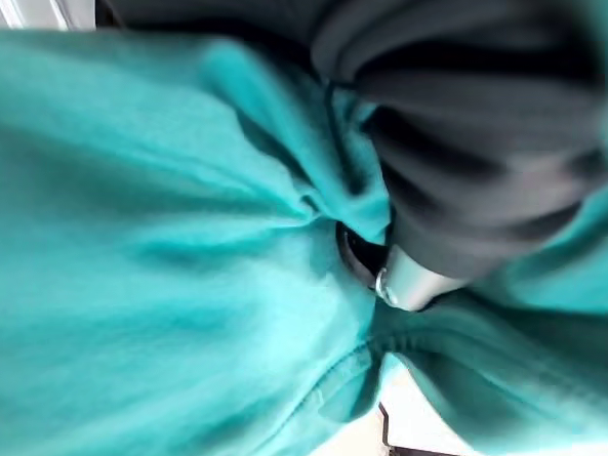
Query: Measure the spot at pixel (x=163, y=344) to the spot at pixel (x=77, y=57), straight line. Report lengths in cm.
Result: 8.0 cm
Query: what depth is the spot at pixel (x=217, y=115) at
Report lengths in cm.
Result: 8.4 cm
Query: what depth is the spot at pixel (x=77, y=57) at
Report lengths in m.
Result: 0.076 m
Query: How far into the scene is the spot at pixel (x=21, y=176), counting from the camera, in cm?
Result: 8.4 cm
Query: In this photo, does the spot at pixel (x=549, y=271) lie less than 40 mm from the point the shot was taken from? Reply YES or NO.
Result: NO
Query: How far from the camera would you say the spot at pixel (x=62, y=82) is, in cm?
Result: 7.7 cm
